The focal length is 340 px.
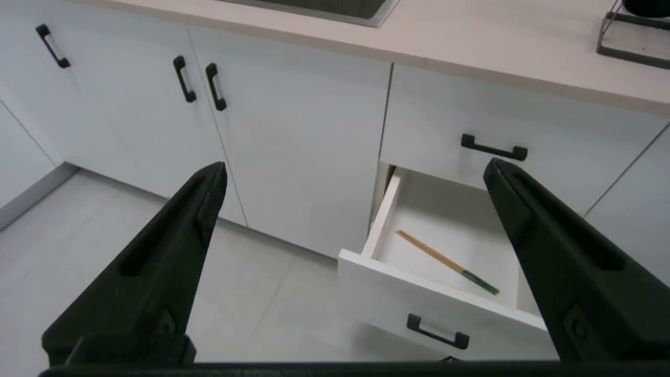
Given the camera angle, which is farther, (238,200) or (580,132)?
(238,200)

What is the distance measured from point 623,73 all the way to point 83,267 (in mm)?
1403

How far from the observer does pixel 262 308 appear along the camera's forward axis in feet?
3.294

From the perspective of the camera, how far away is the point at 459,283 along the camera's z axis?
70.3 centimetres

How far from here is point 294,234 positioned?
992 millimetres

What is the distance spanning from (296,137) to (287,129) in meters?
0.026

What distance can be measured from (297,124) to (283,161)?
0.129 m

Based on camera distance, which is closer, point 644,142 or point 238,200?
point 644,142

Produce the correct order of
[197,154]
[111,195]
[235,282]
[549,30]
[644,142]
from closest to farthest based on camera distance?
[644,142], [549,30], [197,154], [235,282], [111,195]

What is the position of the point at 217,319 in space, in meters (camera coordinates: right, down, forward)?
(-0.340, 0.360, 0.982)

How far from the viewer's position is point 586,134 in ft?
1.642

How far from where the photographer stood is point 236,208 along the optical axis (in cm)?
101.4

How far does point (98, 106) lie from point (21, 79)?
0.266 meters

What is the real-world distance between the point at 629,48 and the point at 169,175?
1.079m

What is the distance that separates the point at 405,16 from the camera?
1.947ft

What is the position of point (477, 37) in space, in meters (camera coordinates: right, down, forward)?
(0.226, -0.251, 0.538)

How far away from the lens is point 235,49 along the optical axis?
613mm

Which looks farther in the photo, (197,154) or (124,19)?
(197,154)

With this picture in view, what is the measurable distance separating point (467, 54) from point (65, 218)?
1.361 m

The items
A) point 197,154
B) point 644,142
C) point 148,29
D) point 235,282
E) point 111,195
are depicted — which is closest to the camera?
point 644,142

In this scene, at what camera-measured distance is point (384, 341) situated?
95.3 centimetres

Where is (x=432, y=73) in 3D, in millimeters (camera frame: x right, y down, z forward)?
(148, -184, 514)

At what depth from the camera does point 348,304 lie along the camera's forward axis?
2.139 ft
